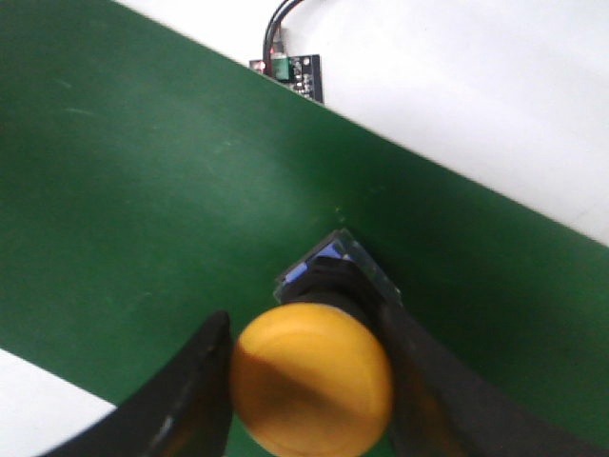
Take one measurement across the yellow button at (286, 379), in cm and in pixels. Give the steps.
True span ≈ 3.2 cm
Edge pixels: (230, 379), (391, 379)
Apparent span = 391 − 230 = 161 px
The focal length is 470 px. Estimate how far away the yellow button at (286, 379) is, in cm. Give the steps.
Depth = focal length × true span ÷ apparent span = 470 × 3.2 ÷ 161 = 9.3 cm
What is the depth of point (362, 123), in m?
0.234
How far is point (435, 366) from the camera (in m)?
0.084
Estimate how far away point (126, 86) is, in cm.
17.2
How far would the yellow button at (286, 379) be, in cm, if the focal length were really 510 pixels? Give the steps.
Depth = focal length × true span ÷ apparent span = 510 × 3.2 ÷ 161 = 10.1 cm
